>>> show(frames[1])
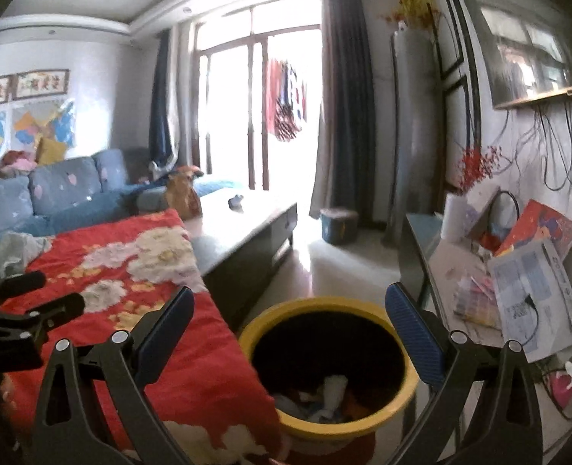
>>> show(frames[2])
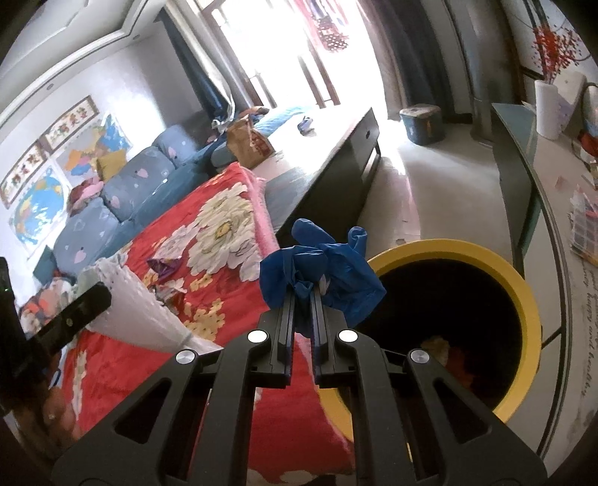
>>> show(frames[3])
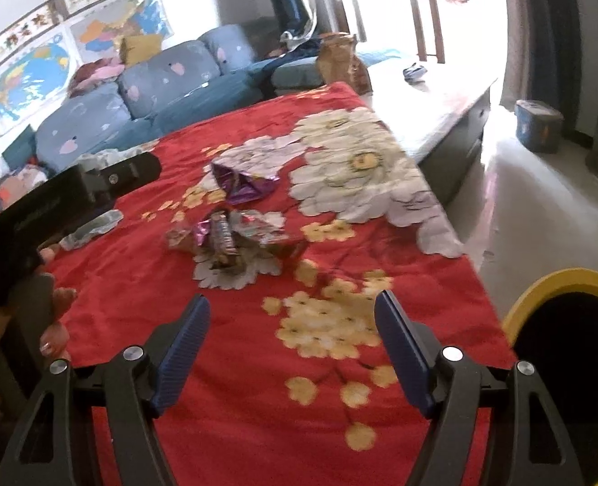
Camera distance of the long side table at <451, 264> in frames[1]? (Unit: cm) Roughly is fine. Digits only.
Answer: 66
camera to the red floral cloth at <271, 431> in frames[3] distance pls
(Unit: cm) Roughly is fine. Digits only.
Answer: 14
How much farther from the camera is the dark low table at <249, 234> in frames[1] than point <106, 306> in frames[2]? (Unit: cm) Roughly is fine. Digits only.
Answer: 90
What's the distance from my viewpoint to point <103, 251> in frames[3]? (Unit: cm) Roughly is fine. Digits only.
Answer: 32
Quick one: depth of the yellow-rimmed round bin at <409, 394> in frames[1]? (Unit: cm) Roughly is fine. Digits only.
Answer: 21
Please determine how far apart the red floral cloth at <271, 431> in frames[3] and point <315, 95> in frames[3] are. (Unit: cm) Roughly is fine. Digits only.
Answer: 62
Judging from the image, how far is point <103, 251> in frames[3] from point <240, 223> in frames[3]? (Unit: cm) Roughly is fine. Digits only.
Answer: 23
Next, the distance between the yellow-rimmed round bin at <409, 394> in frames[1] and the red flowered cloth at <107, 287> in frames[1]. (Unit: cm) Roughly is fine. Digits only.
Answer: 50
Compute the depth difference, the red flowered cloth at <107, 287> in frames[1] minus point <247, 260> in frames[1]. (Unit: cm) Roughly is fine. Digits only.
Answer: -67
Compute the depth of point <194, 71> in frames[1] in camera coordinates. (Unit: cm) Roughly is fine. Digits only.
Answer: 238
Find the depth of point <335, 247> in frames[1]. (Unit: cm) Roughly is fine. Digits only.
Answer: 187
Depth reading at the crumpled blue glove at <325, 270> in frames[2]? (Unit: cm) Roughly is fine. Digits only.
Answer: 12
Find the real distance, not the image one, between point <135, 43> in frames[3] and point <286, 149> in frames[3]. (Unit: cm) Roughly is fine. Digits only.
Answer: 281
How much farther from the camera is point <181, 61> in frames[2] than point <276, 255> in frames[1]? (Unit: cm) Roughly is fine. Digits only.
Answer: 52
